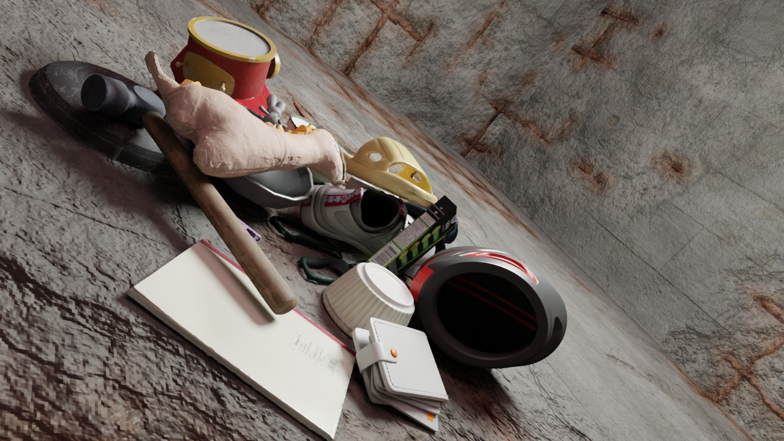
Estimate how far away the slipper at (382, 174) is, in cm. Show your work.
Edge pixels: (344, 154), (437, 197)
Physical size across the line of sight ≈ 16.2 cm
Size in pixels = √((437 − 344)² + (197 − 154)²) = 102 px
Focal length ≈ 560 px
Depth = focal length × physical size ÷ size in pixels = 560 × 16.2 ÷ 102 = 88.9 cm
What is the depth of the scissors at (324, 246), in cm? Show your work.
Edge pixels: (270, 218), (357, 263)
Physical size across the line of sight ≈ 14.1 cm
Size in pixels = √((357 − 270)² + (263 − 218)²) = 98 px
Depth = focal length × physical size ÷ size in pixels = 560 × 14.1 ÷ 98 = 80.6 cm
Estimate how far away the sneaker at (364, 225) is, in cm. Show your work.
Edge pixels: (312, 187), (404, 229)
Physical size across the line of sight ≈ 15.5 cm
Size in pixels = √((404 − 312)² + (229 − 187)²) = 101 px
Depth = focal length × physical size ÷ size in pixels = 560 × 15.5 ÷ 101 = 85.9 cm
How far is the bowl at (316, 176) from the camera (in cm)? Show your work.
Edge pixels: (295, 115), (328, 183)
Physical size across the line of sight ≈ 14.0 cm
Size in pixels = √((328 − 295)² + (183 − 115)²) = 76 px
Depth = focal length × physical size ÷ size in pixels = 560 × 14.0 ÷ 76 = 103.2 cm
